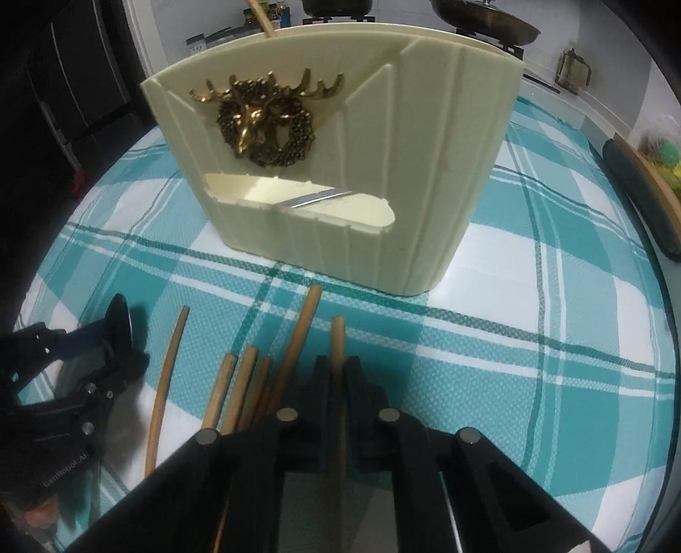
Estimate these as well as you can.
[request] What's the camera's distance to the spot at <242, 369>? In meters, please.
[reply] 0.12 meters or so.
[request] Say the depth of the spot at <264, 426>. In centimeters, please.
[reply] Estimated at 7 centimeters.
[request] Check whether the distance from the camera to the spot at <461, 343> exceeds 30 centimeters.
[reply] no
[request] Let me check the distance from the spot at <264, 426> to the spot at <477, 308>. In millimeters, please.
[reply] About 124 millimeters apart.
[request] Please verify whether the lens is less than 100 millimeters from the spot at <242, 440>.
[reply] yes
